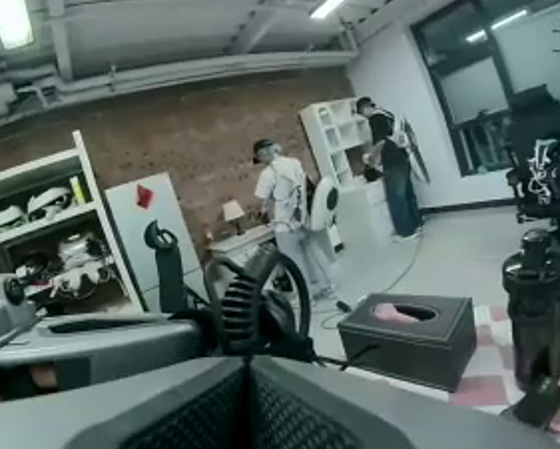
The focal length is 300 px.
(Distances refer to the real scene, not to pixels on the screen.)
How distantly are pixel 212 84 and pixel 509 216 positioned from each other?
374.4 centimetres

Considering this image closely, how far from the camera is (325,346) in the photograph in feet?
6.877

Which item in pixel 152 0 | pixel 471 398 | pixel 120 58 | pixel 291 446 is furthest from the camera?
pixel 120 58

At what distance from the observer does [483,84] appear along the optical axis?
3166mm

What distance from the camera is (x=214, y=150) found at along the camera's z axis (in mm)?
3319

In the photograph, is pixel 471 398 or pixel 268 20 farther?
pixel 268 20

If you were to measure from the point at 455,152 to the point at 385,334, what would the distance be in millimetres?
4085

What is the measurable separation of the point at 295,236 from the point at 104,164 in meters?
2.023

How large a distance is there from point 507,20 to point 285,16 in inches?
101.69

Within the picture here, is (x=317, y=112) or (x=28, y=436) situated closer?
(x=28, y=436)

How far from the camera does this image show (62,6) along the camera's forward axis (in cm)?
143.6

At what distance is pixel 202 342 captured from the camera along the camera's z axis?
156mm

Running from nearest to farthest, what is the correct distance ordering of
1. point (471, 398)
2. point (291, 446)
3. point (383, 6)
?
point (291, 446) → point (471, 398) → point (383, 6)

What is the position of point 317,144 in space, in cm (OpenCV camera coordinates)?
(50.8, -105.0, 390.3)

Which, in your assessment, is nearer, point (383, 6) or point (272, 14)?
point (272, 14)

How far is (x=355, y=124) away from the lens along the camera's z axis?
162.26 inches

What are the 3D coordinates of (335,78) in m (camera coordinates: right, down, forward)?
(0.893, -2.243, 4.371)

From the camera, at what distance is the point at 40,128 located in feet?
7.808

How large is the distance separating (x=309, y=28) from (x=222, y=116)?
1662mm

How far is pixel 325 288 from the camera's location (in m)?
2.853

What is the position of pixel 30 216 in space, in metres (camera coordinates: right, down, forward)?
(-1.915, -0.044, 1.888)

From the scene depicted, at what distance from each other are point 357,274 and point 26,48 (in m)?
3.766

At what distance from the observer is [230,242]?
3008 mm
